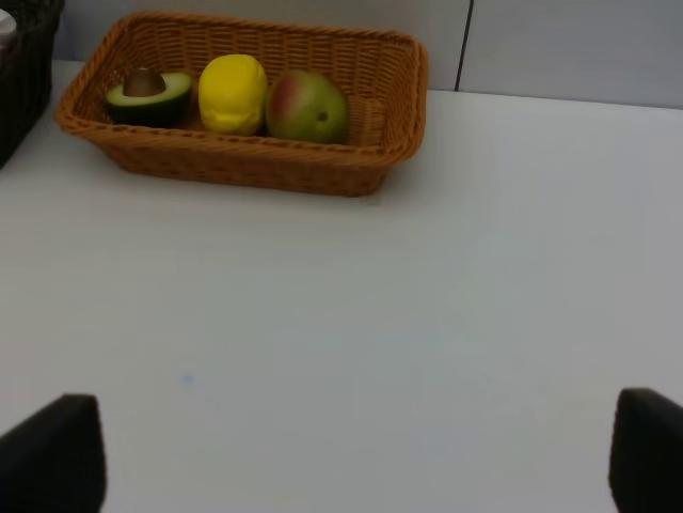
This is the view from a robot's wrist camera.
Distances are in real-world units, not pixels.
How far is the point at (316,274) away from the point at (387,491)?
6.7 inches
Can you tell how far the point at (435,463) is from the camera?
14.6 inches
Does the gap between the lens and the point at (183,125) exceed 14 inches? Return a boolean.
true
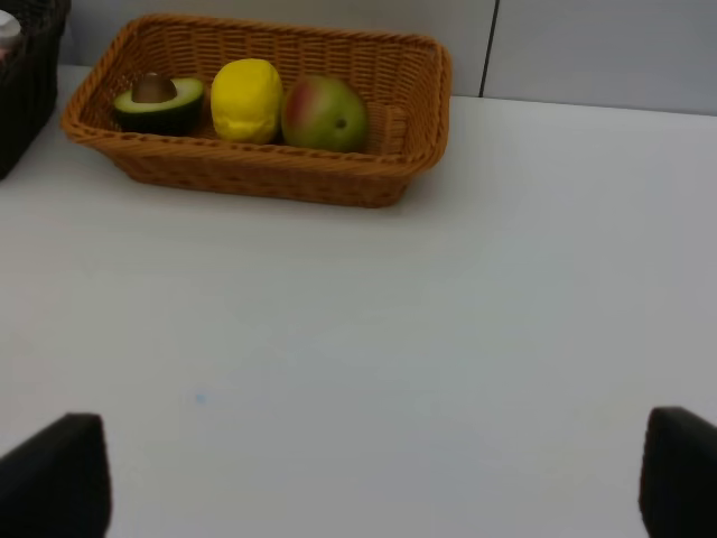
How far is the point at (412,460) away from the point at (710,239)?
11.8 inches
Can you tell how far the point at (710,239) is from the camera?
20.2 inches
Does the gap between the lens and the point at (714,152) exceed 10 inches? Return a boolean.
true
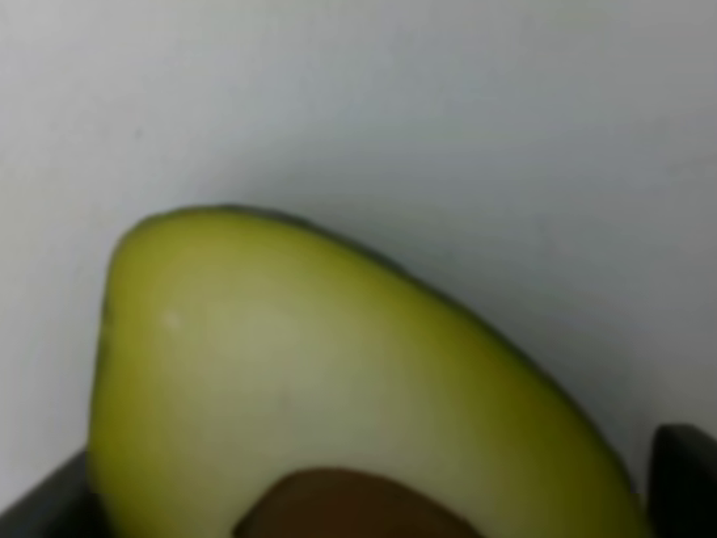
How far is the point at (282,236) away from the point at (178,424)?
1.0 inches
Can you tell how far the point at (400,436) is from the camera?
3.5 inches
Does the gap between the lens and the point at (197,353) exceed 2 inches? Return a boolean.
true
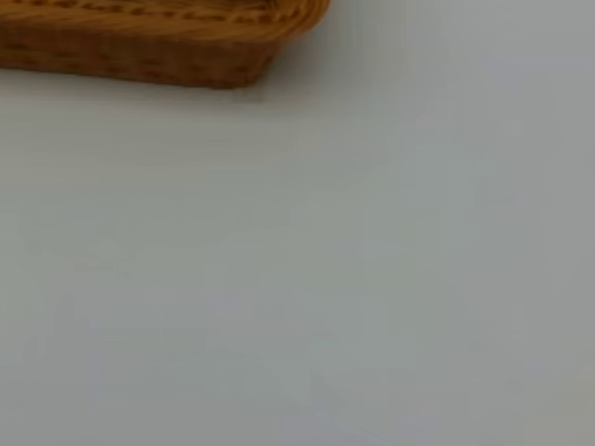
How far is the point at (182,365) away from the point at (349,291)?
3.3 inches
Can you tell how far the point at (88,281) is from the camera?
17.1 inches
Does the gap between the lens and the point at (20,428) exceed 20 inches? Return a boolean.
false
